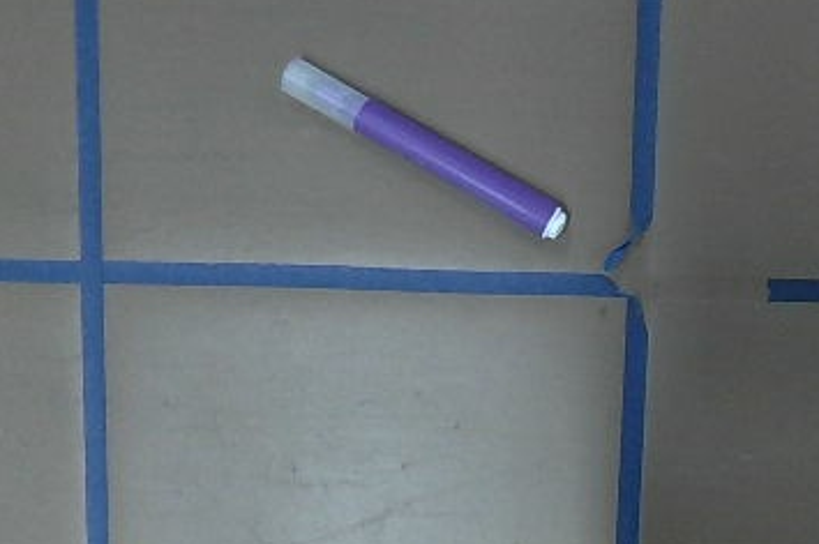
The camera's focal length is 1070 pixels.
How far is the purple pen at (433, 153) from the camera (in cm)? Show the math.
True span ≈ 13.6 cm
Edges: (284, 70), (564, 226)
Apparent span = √((564 − 284)² + (226 − 70)²) = 321 px
Depth = focal length × true span ÷ apparent span = 1070 × 13.6 ÷ 321 = 45.3 cm
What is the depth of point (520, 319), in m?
0.468
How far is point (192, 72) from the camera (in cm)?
45.8
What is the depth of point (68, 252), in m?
0.469
